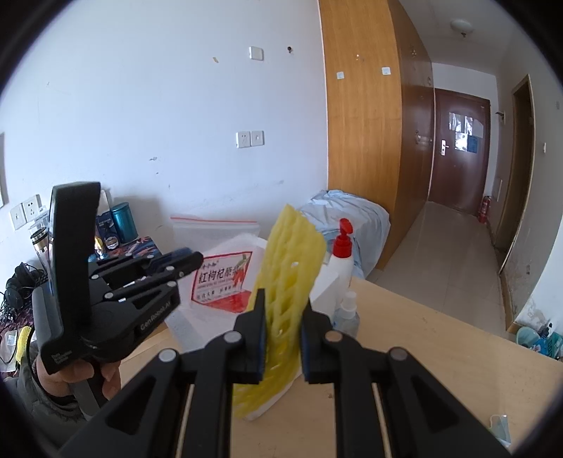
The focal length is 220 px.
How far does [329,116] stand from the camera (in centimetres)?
145.2

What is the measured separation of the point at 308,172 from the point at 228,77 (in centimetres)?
88.8

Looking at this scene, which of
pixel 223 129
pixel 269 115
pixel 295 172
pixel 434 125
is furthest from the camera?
pixel 434 125

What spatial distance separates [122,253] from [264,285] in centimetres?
76.5

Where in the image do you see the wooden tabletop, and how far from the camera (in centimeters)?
(440, 356), 26.0 centimeters

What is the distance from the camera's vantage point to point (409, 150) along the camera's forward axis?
4.517 feet

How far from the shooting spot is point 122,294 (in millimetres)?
121

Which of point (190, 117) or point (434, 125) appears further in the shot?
point (434, 125)

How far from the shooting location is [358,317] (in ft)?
0.92

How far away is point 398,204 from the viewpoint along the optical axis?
1466mm

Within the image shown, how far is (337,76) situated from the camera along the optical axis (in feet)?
4.05

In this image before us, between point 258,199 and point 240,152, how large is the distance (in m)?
0.31

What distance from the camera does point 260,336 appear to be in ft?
0.26

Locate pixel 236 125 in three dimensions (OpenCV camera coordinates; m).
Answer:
(-0.232, -0.588, 0.987)

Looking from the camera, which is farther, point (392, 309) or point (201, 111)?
point (201, 111)

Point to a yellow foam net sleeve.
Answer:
(289,278)

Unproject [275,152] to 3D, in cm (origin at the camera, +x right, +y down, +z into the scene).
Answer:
(-4.0, -53.1, 123.1)

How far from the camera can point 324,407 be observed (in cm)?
23.0

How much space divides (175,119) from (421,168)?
8.027ft
